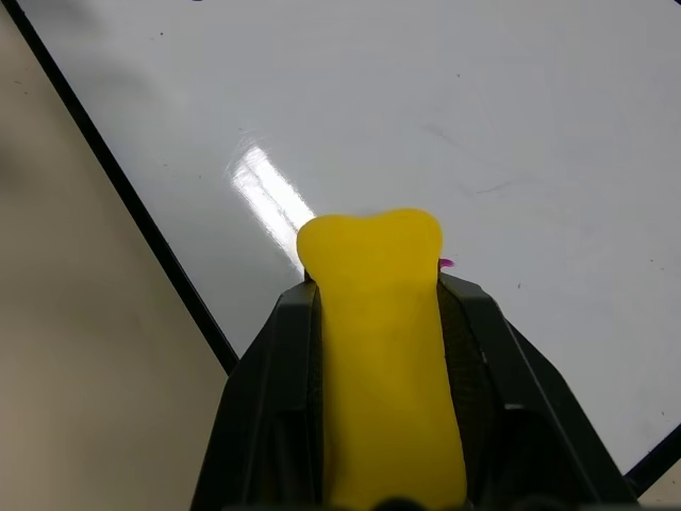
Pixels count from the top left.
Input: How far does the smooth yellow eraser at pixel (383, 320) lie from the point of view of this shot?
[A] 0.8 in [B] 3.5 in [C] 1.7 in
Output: B
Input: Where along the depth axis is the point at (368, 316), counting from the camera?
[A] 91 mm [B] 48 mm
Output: A
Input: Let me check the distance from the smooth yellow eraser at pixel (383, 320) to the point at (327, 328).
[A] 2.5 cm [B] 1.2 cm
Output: B
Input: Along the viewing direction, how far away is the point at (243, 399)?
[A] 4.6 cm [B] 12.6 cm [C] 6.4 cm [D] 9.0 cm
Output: C
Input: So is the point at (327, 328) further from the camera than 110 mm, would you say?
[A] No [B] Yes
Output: A
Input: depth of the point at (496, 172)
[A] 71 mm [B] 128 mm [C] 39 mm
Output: B
